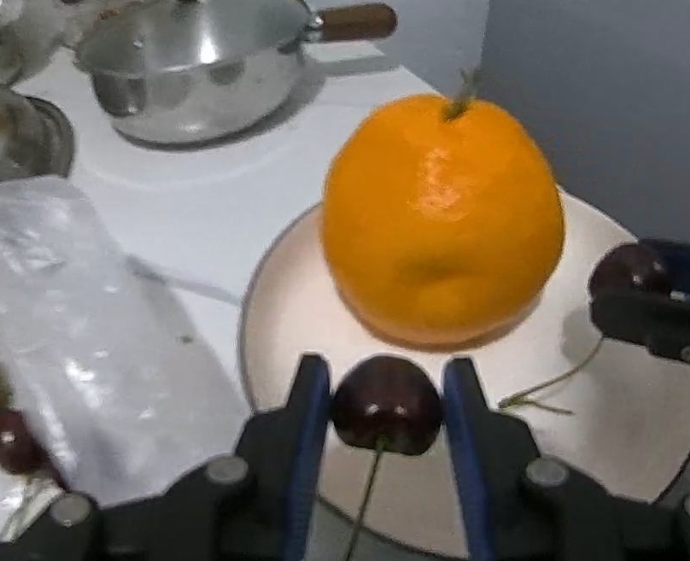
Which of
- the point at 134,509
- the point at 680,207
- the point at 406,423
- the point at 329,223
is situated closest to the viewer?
the point at 134,509

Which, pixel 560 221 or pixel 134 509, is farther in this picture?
pixel 560 221

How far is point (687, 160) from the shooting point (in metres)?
0.36

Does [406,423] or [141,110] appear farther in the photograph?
[141,110]

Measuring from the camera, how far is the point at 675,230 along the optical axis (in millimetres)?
404

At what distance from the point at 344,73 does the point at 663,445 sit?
1.164ft

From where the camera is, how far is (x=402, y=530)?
142 mm

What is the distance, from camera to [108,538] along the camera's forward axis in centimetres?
6.8

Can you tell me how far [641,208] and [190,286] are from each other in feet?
1.31

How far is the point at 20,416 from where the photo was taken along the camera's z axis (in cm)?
17.0

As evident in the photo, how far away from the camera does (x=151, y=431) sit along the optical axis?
0.15m

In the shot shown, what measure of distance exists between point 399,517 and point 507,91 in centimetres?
49.0

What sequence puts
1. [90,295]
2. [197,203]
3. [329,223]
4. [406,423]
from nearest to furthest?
[406,423] < [90,295] < [329,223] < [197,203]

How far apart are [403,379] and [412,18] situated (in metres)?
0.71

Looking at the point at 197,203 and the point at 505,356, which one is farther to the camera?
the point at 197,203

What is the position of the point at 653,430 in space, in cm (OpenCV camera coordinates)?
(11.5, 5.9, 16.7)

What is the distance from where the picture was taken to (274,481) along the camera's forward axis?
0.268ft

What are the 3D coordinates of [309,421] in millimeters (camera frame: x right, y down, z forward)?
(-7, 27, 98)

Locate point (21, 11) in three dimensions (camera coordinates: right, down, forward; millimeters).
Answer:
(-326, -255, 394)

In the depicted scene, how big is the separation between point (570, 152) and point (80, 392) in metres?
0.48

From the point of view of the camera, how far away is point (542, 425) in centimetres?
18.5

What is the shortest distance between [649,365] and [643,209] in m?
0.30

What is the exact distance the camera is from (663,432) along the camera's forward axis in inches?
6.42
